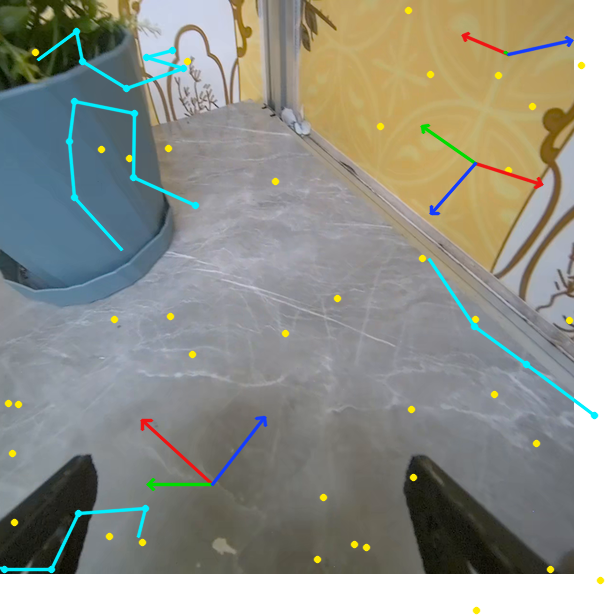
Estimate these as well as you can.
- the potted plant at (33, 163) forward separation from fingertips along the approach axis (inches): 4
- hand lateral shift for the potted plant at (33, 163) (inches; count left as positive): +4
